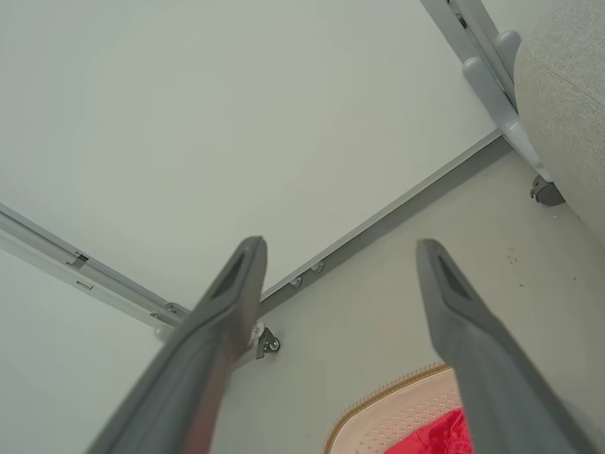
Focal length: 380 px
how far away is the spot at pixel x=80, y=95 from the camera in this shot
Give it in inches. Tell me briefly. Seen from the camera, the spot at pixel x=80, y=95 lies at a depth of 29.1 in.
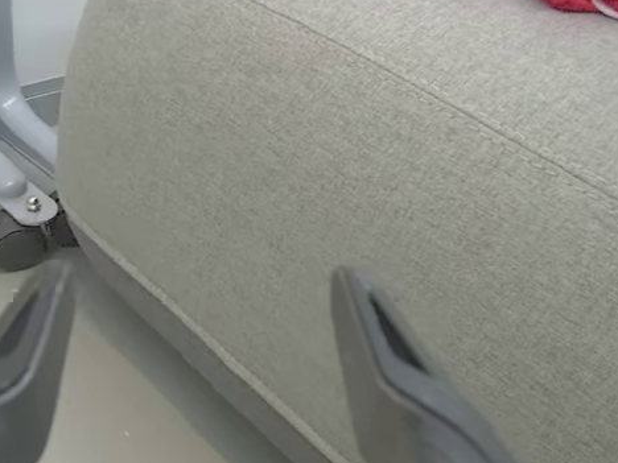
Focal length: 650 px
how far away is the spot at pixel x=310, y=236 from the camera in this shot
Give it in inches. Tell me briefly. Seen from the camera, the spot at pixel x=310, y=236 lies at a depth of 13.9 in.
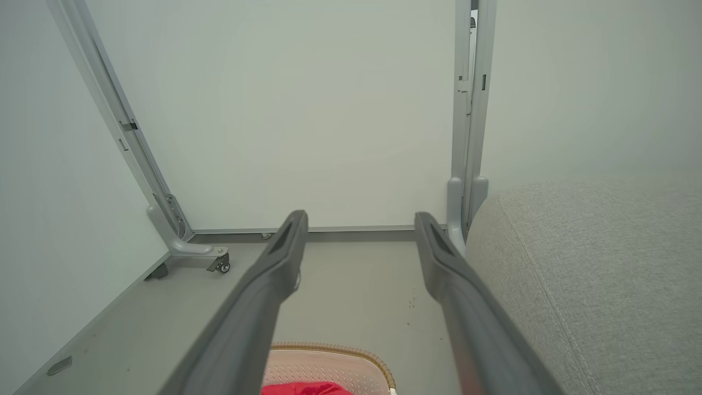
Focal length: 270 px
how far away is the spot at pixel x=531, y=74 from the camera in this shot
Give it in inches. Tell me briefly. Seen from the camera, the spot at pixel x=531, y=74 lies at a depth of 24.0 in.
